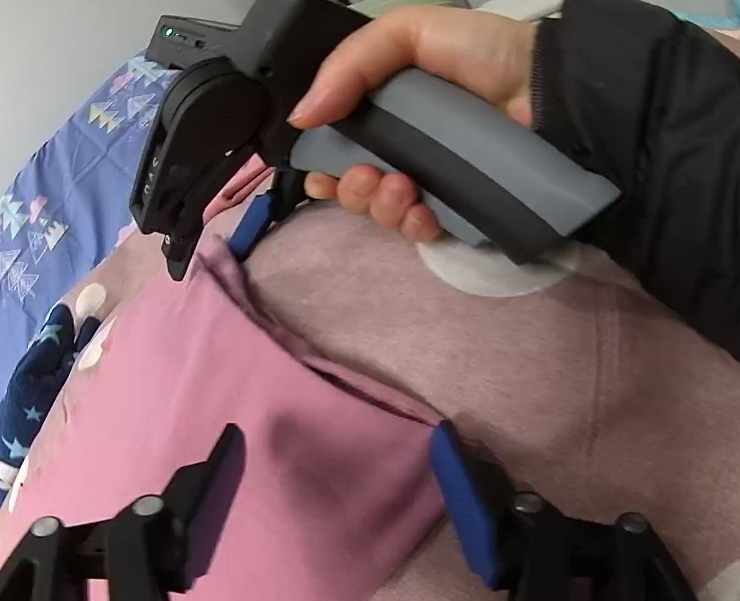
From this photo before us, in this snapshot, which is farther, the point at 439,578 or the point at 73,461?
the point at 73,461

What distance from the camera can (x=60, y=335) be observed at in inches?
15.99

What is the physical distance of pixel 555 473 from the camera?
0.08 m

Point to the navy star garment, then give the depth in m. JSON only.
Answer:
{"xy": [34, 375], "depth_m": 0.327}

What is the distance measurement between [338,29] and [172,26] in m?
0.09

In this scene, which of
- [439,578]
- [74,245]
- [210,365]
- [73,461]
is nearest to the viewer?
[439,578]

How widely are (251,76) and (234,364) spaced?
0.371 ft

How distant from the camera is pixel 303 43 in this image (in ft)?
0.37

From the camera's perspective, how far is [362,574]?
8.6 centimetres

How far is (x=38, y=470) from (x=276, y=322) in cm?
29.7

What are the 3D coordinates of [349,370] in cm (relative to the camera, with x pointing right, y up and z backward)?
(-0.7, -2.3, -12.5)

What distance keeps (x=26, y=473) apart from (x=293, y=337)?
1.176 feet

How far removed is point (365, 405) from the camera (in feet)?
0.37

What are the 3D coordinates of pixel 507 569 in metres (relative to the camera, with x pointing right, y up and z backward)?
(0.027, -0.049, -0.055)

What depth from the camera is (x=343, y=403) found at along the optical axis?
0.383 ft

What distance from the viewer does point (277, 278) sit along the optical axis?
0.18m

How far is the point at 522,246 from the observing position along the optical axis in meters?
0.10

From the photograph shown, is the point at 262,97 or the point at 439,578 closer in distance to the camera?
the point at 439,578

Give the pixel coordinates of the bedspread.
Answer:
(626, 375)
